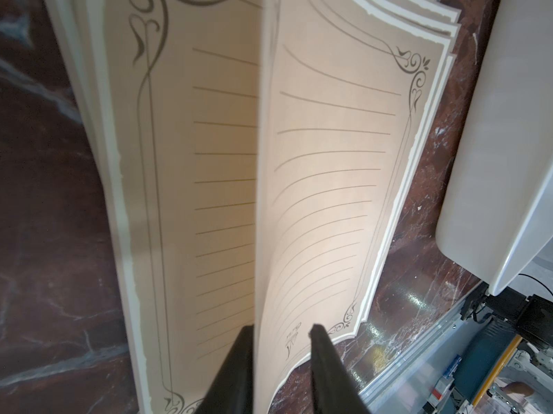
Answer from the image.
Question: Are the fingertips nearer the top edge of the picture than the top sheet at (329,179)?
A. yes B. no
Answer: B

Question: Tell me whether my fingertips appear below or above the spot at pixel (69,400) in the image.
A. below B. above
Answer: B

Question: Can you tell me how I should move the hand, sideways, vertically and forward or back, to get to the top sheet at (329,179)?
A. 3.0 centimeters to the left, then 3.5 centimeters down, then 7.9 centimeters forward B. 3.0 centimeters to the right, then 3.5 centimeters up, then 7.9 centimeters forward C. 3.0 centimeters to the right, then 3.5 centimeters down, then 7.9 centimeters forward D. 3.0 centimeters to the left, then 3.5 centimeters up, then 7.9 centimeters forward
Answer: B

